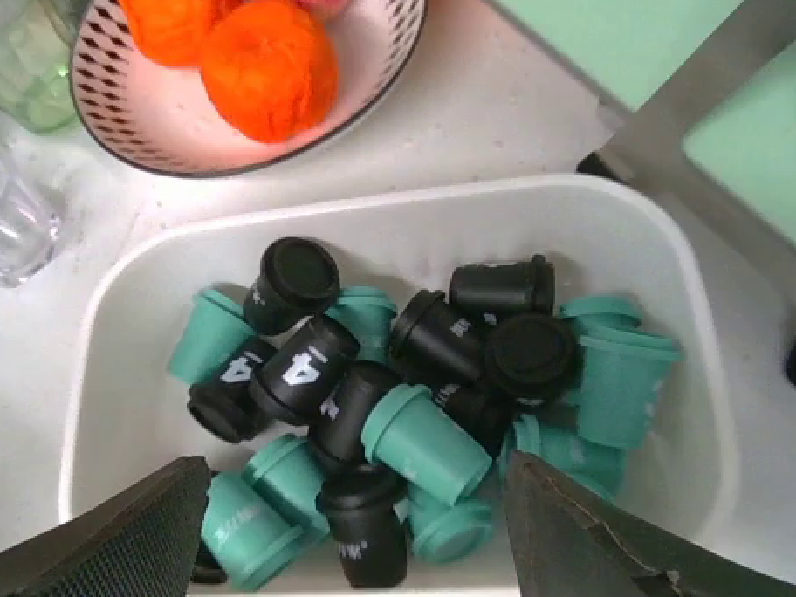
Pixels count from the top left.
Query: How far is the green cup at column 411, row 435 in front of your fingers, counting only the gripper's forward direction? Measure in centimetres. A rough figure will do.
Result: 7 cm
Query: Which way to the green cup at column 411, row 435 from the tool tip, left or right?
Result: right
